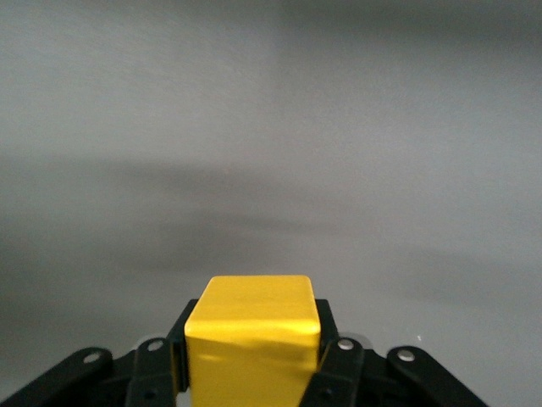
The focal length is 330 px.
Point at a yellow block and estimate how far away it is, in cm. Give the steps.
Position in the image: (252, 326)
Edges: (187, 341), (318, 341)
Size in the image = 318 - 187 = 131 px
Physical size ~ 4.4 cm
Depth = focal length * physical size / size in the image = 330 * 4.4 / 131 = 11.1 cm
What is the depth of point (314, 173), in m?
0.329
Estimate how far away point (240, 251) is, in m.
0.355
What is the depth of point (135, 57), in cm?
31.4
